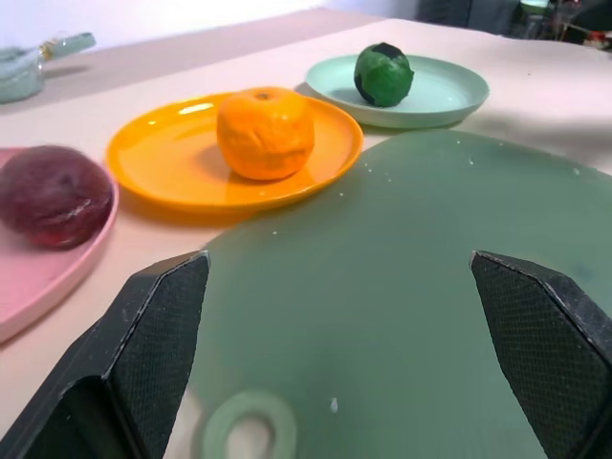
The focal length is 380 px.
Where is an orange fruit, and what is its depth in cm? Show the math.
Location: (264, 123)
Opposite edges: (217, 133), (314, 133)
Size in the image = 314 - 217 = 97 px
True size ~ 7.0 cm
Depth = focal length * true size / size in the image = 380 * 7.0 / 97 = 27.4 cm
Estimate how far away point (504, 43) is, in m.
0.644
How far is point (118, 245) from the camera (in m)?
0.229
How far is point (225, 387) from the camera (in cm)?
15.9
